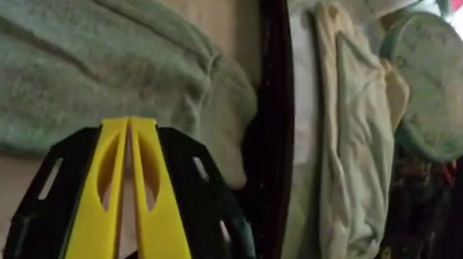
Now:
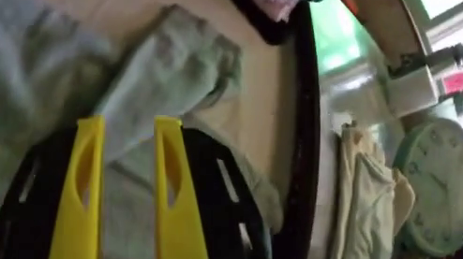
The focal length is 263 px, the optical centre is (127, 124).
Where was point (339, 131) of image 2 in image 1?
[312, 7]
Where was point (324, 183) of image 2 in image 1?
[301, 60]
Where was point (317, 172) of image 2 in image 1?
[290, 46]
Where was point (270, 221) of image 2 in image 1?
[236, 100]
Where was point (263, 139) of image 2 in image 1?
[218, 14]
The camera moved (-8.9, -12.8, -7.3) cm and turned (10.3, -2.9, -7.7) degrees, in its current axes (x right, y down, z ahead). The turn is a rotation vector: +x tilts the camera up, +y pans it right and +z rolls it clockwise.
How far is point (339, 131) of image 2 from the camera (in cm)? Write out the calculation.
Same point in image 1: (312, 7)
Lens distortion: too large to triangulate
Depth by eye ≈ 54.2 cm
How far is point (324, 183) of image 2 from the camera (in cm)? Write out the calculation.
Same point in image 1: (301, 60)
Lens distortion: too large to triangulate
Depth by eye ≈ 47.1 cm
